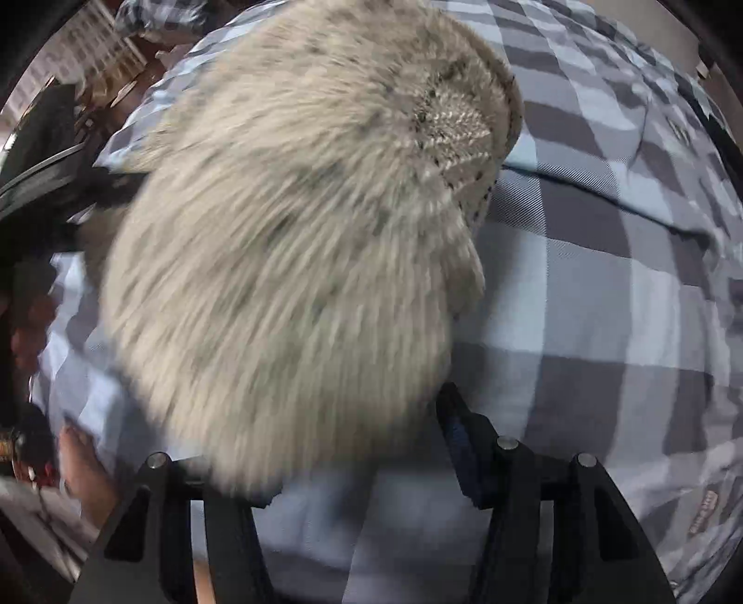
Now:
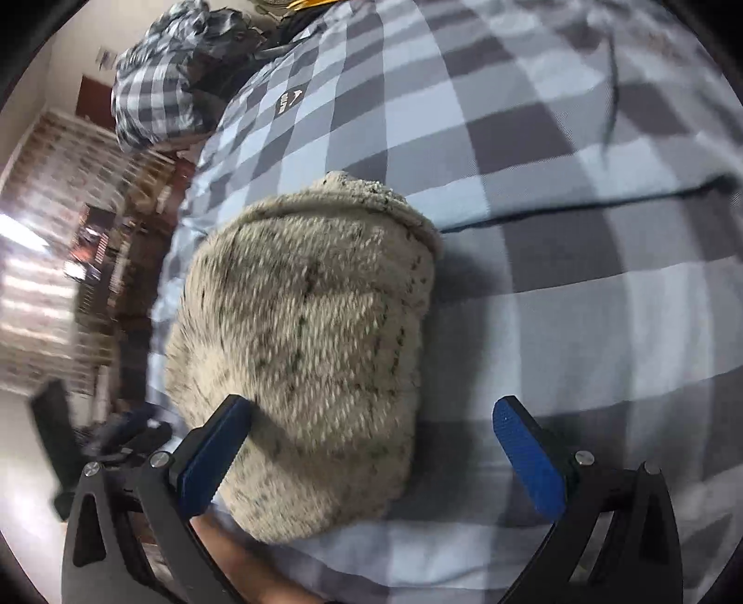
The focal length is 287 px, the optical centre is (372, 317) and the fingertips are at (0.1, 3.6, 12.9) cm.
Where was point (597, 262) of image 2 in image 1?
[611, 242]
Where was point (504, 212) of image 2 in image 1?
[548, 172]
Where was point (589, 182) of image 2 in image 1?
[615, 184]
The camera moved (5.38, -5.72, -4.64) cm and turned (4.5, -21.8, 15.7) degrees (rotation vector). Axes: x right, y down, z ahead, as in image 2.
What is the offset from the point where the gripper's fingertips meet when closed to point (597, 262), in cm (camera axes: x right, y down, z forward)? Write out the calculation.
In image 1: (611, 242)
Lens distortion: too large to triangulate
Estimated depth: about 12.1 cm
Right of the camera: about 12.6 cm
Down from the camera: about -3.1 cm
Offset = (right, down, depth) - fingertips = (12.6, -3.1, 12.1) - (0.1, 3.6, 12.9) = (12.5, -6.7, -0.8) cm
Between the fingers? no
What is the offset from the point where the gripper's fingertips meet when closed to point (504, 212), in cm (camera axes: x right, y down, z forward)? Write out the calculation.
In image 1: (548, 172)
Lens distortion: too large to triangulate
Estimated depth: about 15.0 cm
Right of the camera: about 7.9 cm
Down from the camera: about -6.3 cm
Offset = (right, down, depth) - fingertips = (7.9, -6.3, 15.0) - (0.1, 3.6, 12.9) = (7.8, -9.9, 2.1) cm
Between the fingers? no
